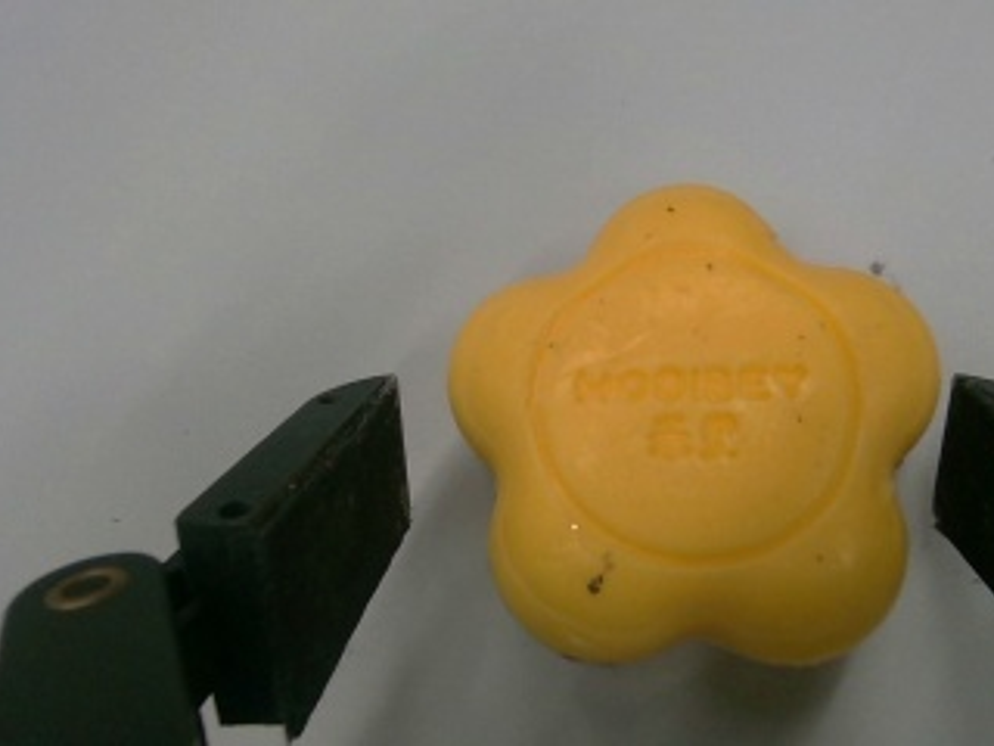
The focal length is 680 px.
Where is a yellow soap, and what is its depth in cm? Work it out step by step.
Pixel: (694, 380)
Opposite edges: (457, 421), (923, 428)
Span in pixels = √((923 − 457)² + (428 − 421)²) = 466 px
Actual span ≈ 5.9 cm
Depth = focal length × actual span ÷ span in pixels = 680 × 5.9 ÷ 466 = 8.6 cm
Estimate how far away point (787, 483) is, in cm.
7.8
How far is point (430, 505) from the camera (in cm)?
11.6
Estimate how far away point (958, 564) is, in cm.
10.7
